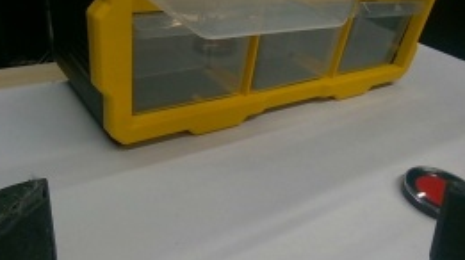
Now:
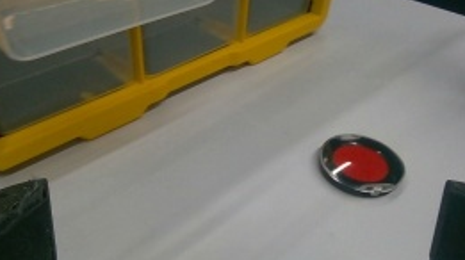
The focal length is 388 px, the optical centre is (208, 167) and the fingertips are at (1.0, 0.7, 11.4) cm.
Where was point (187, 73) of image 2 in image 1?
[284, 95]
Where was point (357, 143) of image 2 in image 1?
[436, 175]
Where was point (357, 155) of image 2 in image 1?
[437, 185]
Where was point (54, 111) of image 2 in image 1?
[173, 104]
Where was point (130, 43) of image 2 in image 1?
[245, 60]
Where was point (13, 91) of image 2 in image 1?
[150, 79]
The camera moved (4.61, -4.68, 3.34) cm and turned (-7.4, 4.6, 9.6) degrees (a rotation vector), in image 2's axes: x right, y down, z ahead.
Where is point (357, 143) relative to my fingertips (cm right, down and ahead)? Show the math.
In image 1: (436, 175)
Lens distortion: small
With the camera's turn undone = (436, 175) rotated by (7.4, -4.6, -9.6) degrees = (392, 91)
Parallax in y = 91 − 143 = -52 px
Pixels from centre = 91 − 167 = -76 px
Depth = (focal length × move down − pixels from centre × move ahead) ÷ parallax = (388 × (-4.68) − (-76) × 3.34) ÷ (-52) = (-1815.84 − (-253.84)) ÷ (-52) = -1562 ÷ (-52) = 30.0 cm
Right of the camera = (x − centre x) × depth ÷ focal length = (357 − 208) × 30.0 ÷ 388 = 11.5 cm
Down from the camera = (y − centre y) × depth ÷ focal length = (143 − 167) × 30.0 ÷ 388 = -1.9 cm
From the fingertips = (right, down, depth) − fingertips = (11.5, -1.9, 30.0) − (1.0, 0.7, 11.4) = (10.5, -2.6, 18.6) cm
Would closing now pinch that exact spot? no
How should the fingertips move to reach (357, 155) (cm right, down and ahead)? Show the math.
In image 1: (437, 185)
Lens distortion: small
With the camera's turn undone = (437, 185) rotated by (7.4, -4.6, -9.6) degrees = (394, 101)
Parallax in y = 101 − 155 = -54 px
Pixels from centre = 101 − 167 = -66 px
Depth = (focal length × move down − pixels from centre × move ahead) ÷ parallax = (388 × (-4.68) − (-66) × 3.34) ÷ (-54) = (-1815.84 − (-220.44)) ÷ (-54) = -1595.4 ÷ (-54) = 29.5 cm
Right of the camera = (x − centre x) × depth ÷ focal length = (357 − 208) × 29.5 ÷ 388 = 11.3 cm
Down from the camera = (y − centre y) × depth ÷ focal length = (155 − 167) × 29.5 ÷ 388 = -0.9 cm
From the fingertips = (right, down, depth) − fingertips = (11.3, -0.9, 29.5) − (1.0, 0.7, 11.4) = (10.3, -1.6, 18.1) cm
Would closing now pinch that exact spot? no
